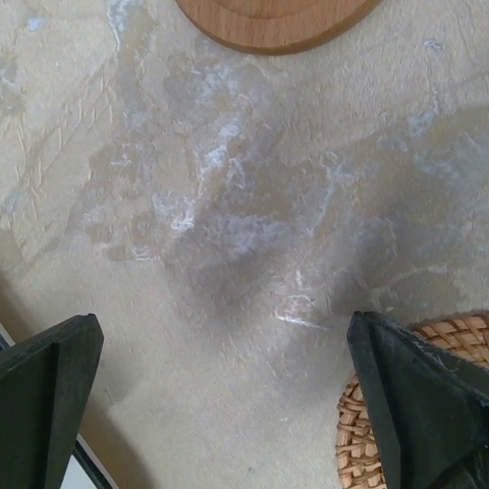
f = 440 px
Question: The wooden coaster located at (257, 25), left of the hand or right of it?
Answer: right

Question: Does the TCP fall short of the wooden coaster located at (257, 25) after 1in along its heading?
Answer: Yes.

